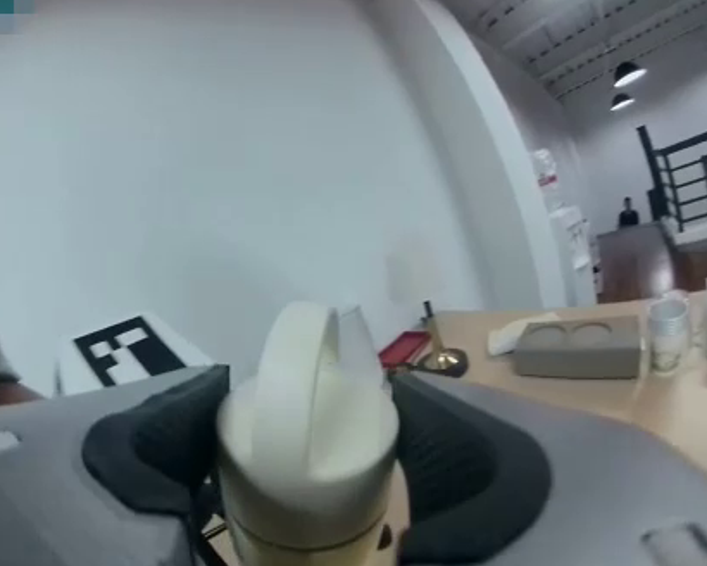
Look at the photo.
Tell me whether the spot at pixel (352, 38) is closer to the camera than the spot at pixel (513, 50). Yes or no? -> Yes.
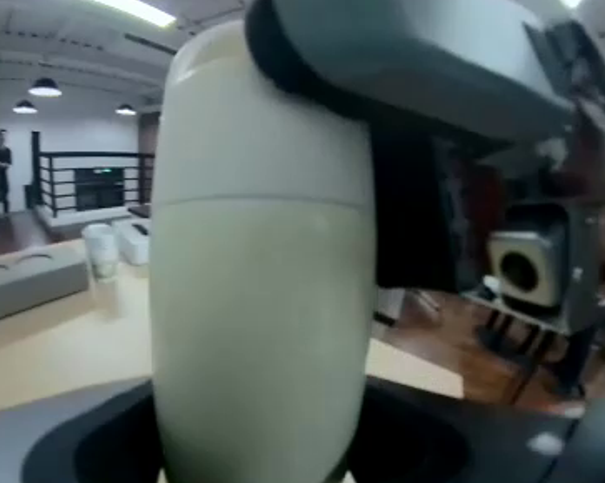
Tell me whether the spot at pixel (75, 353) is closer to the camera than the spot at pixel (45, 373). Yes or no? -> No.
